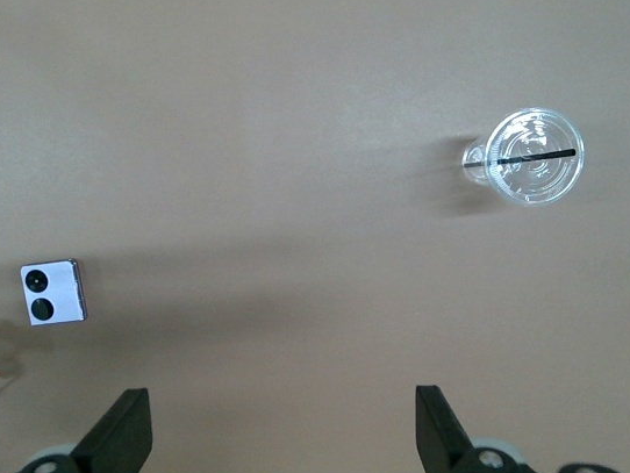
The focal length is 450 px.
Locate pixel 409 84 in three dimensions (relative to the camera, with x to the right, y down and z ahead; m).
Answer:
(0.122, -0.196, 0.575)

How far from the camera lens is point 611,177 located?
1.908ft

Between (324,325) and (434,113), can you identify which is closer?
(434,113)

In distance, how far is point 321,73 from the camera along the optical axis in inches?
22.68

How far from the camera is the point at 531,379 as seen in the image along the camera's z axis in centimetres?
62.4

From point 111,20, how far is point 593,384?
0.813m

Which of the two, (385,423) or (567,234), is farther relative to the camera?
(385,423)

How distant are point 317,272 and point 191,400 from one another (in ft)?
0.861

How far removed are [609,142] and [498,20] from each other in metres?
0.213

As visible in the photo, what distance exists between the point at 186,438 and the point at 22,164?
1.473ft

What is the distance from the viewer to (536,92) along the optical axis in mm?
570

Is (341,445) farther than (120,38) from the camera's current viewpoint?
Yes

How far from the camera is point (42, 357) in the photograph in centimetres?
64.4

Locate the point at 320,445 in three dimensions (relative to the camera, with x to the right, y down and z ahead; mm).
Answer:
(7, 301, 649)

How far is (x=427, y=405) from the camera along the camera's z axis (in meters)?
0.137

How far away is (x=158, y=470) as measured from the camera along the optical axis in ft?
2.174

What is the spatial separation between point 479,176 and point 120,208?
0.483 meters

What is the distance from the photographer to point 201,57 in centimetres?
57.8

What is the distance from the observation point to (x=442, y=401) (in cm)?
13.3

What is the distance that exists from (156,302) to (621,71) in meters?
0.683

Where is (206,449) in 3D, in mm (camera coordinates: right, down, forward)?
(-159, 310, 655)
